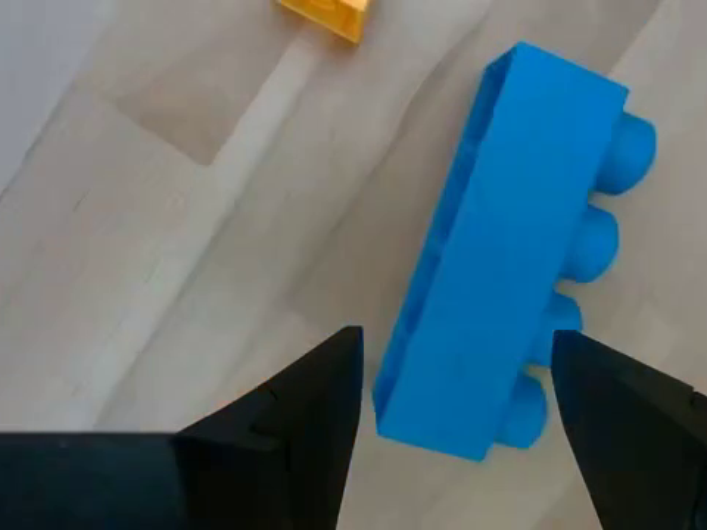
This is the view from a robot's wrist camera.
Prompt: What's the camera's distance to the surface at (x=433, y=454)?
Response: ~18.9 cm

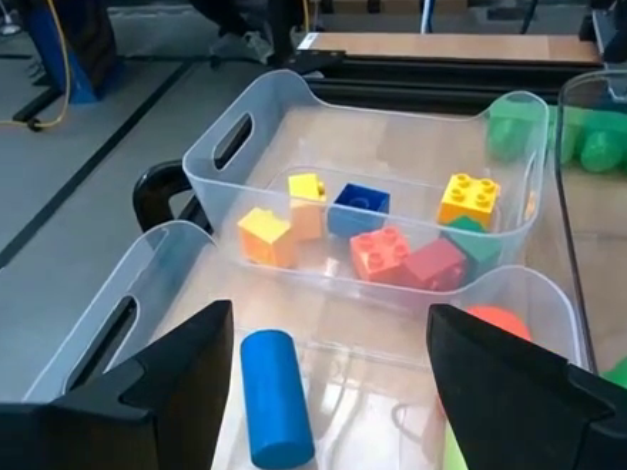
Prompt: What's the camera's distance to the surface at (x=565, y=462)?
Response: ~6.3 cm

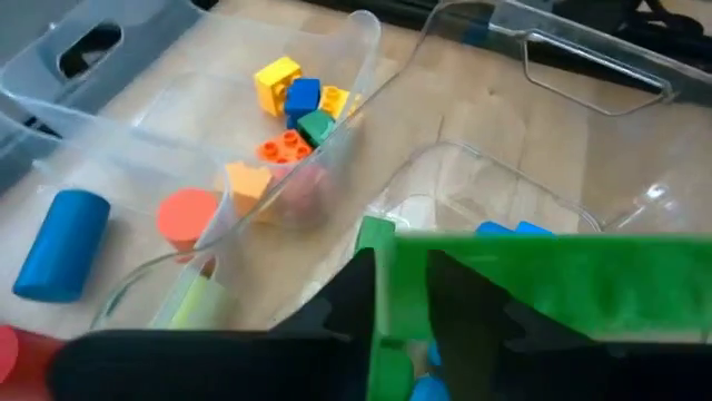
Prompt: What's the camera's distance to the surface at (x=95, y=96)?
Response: ~29.3 cm

